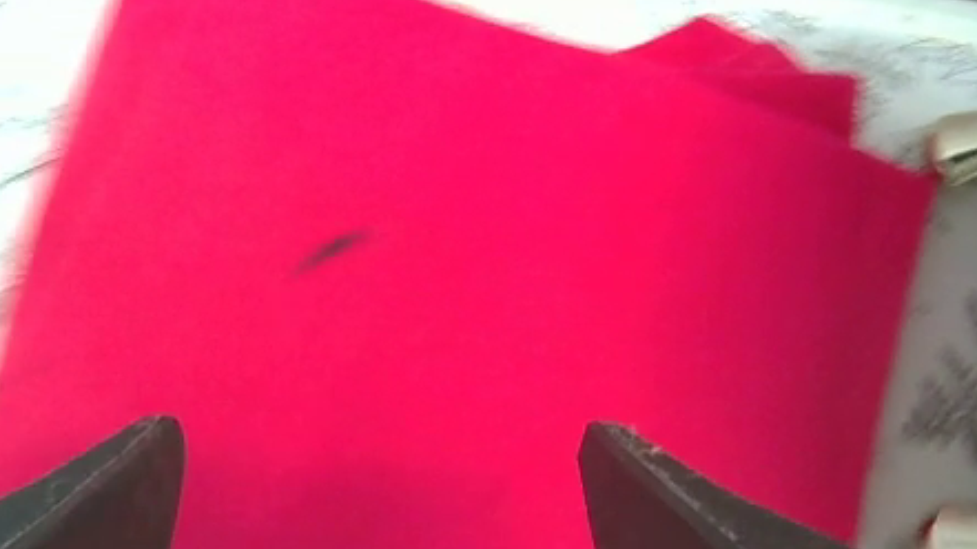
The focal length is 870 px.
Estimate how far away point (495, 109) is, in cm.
26.5
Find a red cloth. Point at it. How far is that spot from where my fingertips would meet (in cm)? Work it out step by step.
Where the fingertips would meet: pixel (379, 441), depth: about 14.9 cm
Red cloth: pixel (373, 233), depth: about 25.2 cm
Ahead = object depth - fingertip depth = 25.2 - 14.9 = 10.3 cm
Right of the fingertips: about -0.3 cm
Down from the fingertips: about -4.8 cm
Distance = sqrt(ahead^2 + right^2 + down^2) = sqrt(10.3^2 + (-0.3)^2 + (-4.8)^2) = 11.4 cm
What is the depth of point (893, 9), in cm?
30.2
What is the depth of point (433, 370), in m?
0.241
